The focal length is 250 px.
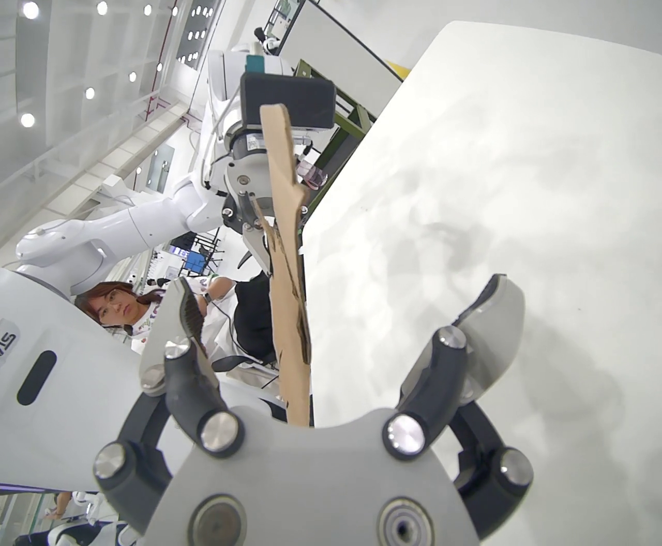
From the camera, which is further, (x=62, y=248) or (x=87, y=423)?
(x=62, y=248)

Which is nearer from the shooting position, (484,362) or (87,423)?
(484,362)

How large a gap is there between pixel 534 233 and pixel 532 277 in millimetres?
44

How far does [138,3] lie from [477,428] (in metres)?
7.169

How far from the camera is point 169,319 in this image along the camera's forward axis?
91mm

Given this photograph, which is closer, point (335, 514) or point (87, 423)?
point (335, 514)

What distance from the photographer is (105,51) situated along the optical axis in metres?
3.951

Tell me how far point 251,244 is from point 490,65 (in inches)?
16.02

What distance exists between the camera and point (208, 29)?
5012mm

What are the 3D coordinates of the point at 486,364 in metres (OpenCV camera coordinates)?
(0.049, 0.033, 0.073)

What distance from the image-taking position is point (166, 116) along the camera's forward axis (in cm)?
580.6

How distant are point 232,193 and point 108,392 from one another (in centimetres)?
36.8

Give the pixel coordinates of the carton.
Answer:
[287,290]

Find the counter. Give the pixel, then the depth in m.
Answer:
(517, 181), 0.251 m

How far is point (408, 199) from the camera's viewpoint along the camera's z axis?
1.284 feet

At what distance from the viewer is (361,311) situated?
410 mm

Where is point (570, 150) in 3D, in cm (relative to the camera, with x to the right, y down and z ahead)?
(22.9, -10.1, 21.3)

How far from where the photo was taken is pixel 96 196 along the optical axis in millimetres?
4655

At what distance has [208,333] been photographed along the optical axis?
3.141 feet
